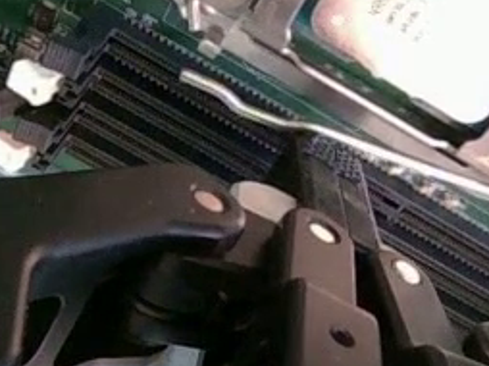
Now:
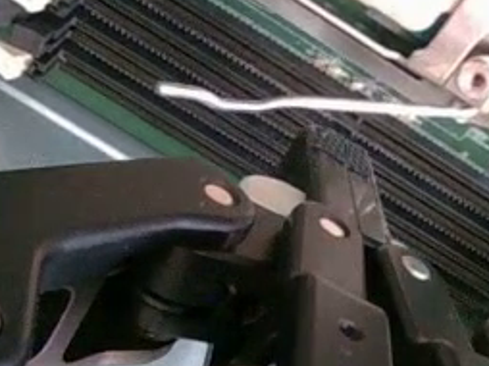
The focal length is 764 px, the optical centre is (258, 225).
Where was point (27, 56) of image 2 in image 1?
[32, 148]
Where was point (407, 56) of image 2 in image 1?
[456, 146]
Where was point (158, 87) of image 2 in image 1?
hidden
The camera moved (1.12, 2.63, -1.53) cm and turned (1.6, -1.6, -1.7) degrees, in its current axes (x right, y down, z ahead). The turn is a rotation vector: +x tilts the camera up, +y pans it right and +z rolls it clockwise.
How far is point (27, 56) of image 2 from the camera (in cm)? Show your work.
In image 1: (32, 148)
Lens distortion: small
With the camera's turn undone = (32, 148) rotated by (-1.6, 1.6, 1.7) degrees = (58, 164)
Parallax in y = 164 - 56 = 108 px
Pixels from centre = 164 - 225 = -61 px
Depth = (focal length * move down - pixels from centre * move ahead) / parallax = (764 * 2.63 - (-61) * (-1.53)) / 108 = (2009.32 - 93.33) / 108 = 1915.99 / 108 = 17.7 cm
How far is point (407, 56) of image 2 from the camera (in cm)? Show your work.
In image 1: (456, 146)
Lens distortion: small
With the camera's turn undone = (456, 146) rotated by (-1.6, 1.6, 1.7) degrees = (480, 173)
Parallax in y = 173 - 56 = 117 px
Pixels from centre = 173 - 225 = -52 px
Depth = (focal length * move down - pixels from centre * move ahead) / parallax = (764 * 2.63 - (-52) * (-1.53)) / 117 = (2009.32 - 79.56) / 117 = 1929.76 / 117 = 16.5 cm
